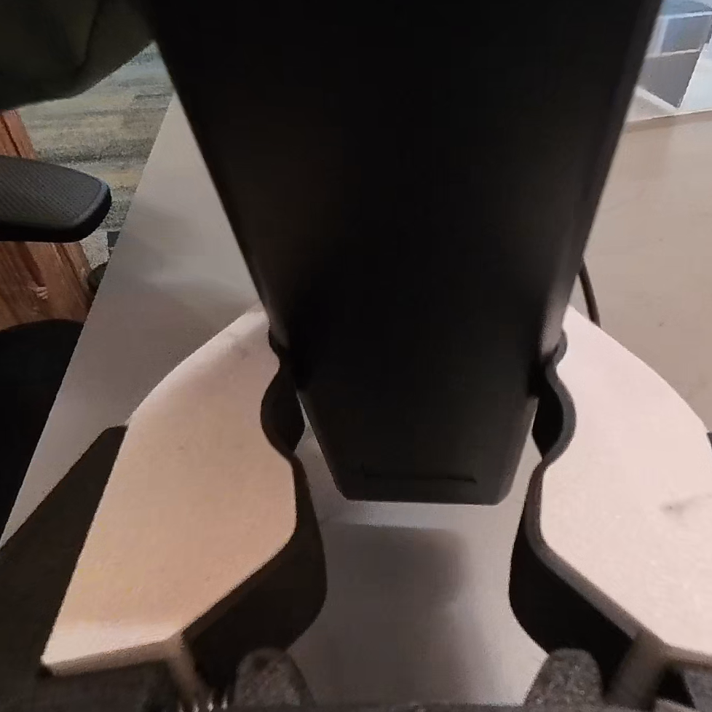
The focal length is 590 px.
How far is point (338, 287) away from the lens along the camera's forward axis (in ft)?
0.29

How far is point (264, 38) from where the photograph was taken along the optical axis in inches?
2.29

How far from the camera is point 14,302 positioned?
950mm

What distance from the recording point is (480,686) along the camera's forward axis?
16.1 centimetres

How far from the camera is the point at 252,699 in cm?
5.9

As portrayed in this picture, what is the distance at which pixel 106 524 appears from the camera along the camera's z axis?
8.0 cm

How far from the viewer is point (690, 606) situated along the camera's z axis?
2.47 inches

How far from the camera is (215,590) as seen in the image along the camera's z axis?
0.229 ft
